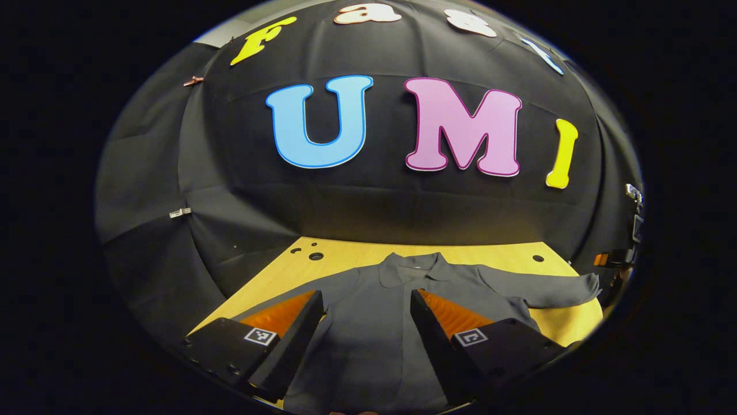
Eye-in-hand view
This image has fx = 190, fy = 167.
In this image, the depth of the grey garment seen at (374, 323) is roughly 325 mm.
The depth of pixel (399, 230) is 626 mm.
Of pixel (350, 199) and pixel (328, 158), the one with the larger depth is pixel (350, 199).
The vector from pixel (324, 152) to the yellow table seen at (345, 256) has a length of 398 mm.
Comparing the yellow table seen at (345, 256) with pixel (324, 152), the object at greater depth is the yellow table seen at (345, 256).
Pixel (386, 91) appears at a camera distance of 392 mm.
